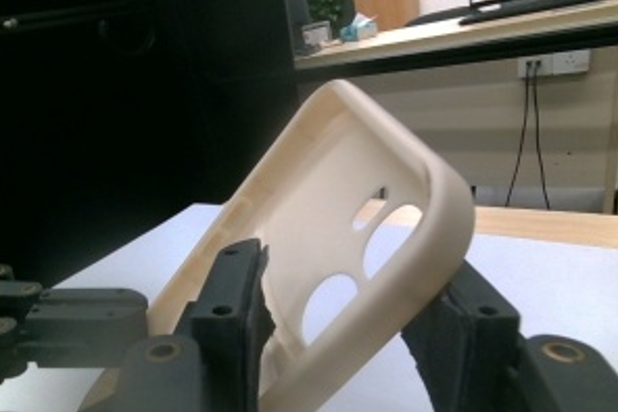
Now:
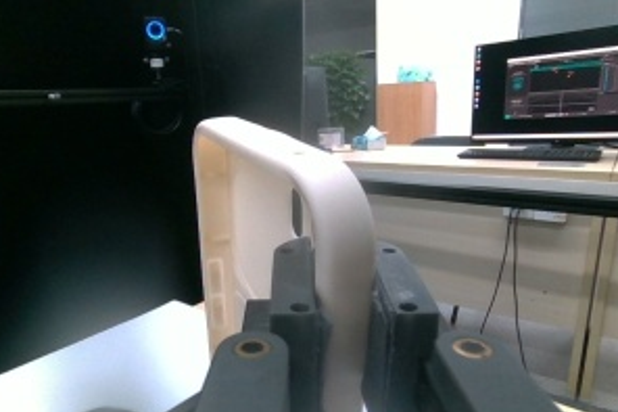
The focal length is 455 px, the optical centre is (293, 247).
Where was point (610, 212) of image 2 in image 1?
out of view
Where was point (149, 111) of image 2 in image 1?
[118, 31]
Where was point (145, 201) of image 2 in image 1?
[135, 132]
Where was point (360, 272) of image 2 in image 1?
moved
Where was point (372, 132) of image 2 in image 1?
[360, 19]
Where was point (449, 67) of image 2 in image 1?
out of view
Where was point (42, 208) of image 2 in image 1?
[29, 153]
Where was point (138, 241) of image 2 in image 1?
[137, 175]
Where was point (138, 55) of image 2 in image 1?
out of view
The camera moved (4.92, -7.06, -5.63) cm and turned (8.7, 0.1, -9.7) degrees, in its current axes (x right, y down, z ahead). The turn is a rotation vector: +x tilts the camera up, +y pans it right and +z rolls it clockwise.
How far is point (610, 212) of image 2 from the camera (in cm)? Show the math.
Same point in image 1: out of view, so can't triangulate
Depth ≈ 93.6 cm
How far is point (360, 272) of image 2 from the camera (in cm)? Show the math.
Same point in image 1: it moved, so can't triangulate
Depth ≈ 8.5 cm
